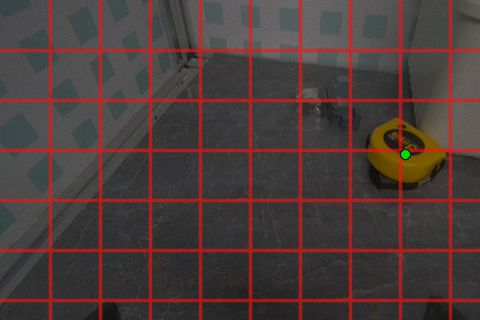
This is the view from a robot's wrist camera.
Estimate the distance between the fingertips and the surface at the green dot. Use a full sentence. Measured at the fingertips, my distance to the surface at the green dot is 195 mm.
